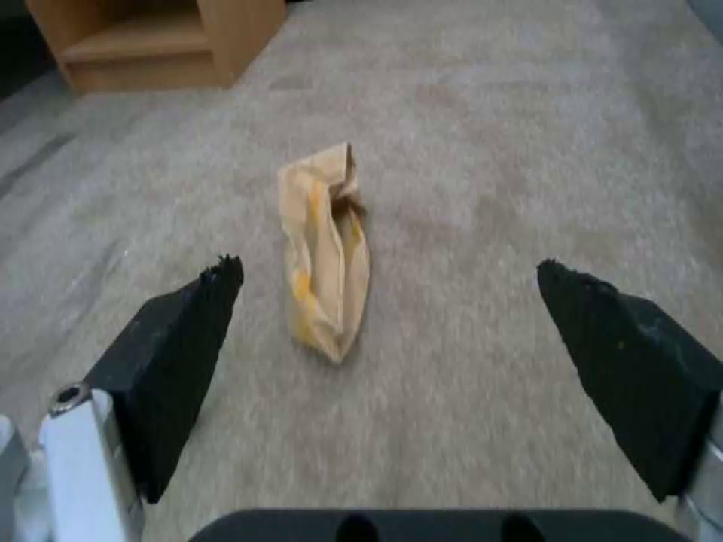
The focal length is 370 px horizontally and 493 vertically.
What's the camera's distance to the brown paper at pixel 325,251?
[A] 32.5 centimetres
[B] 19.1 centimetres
[A]
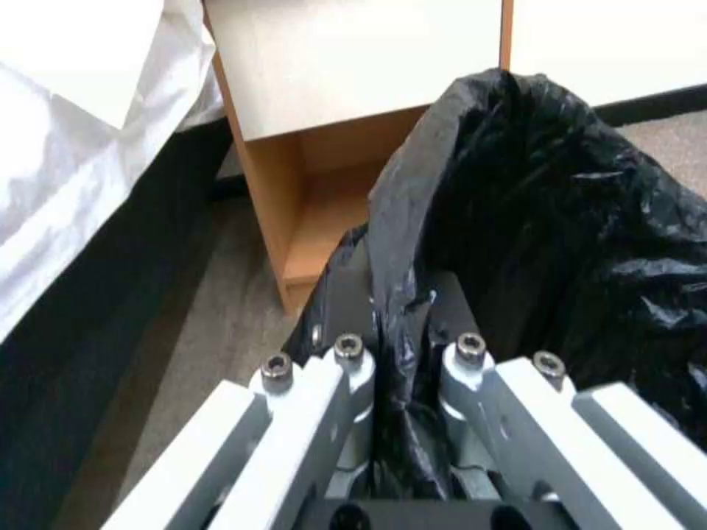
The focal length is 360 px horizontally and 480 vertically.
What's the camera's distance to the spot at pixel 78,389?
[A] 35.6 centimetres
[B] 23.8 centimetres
[A]
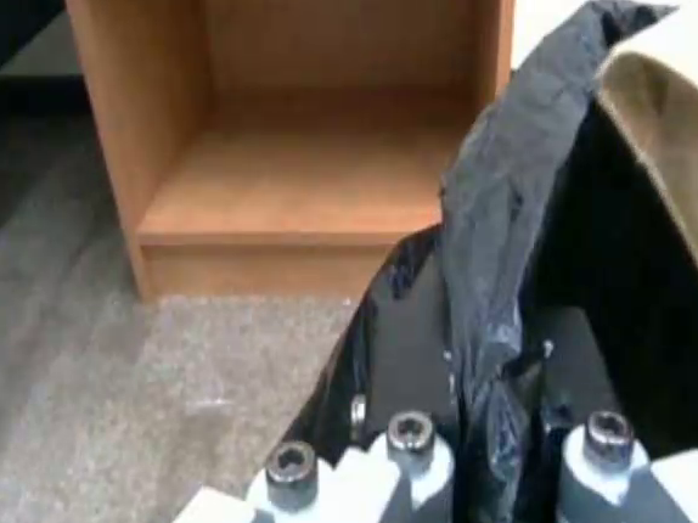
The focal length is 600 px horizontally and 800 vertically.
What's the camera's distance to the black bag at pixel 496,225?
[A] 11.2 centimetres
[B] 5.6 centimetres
[A]
